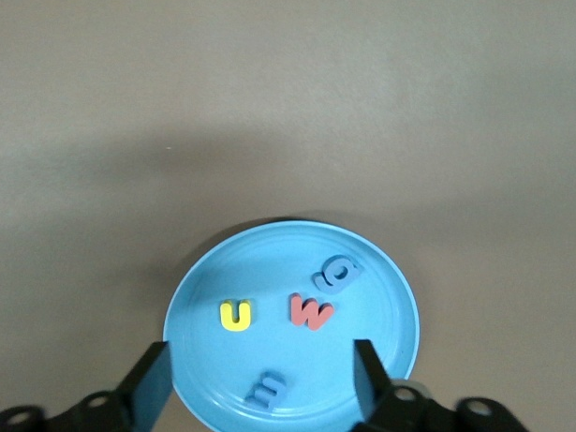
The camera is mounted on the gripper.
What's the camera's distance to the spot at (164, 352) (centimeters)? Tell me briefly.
Depth: 14.2 centimetres.
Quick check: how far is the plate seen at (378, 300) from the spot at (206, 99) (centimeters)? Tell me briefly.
~20.2 centimetres
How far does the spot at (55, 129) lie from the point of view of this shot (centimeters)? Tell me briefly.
I'd estimate 25.6 centimetres.
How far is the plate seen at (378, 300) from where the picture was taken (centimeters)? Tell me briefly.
29.0 centimetres.
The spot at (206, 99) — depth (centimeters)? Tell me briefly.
25.8 centimetres, roughly.
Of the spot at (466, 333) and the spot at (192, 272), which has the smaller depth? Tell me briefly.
Looks like the spot at (192, 272).
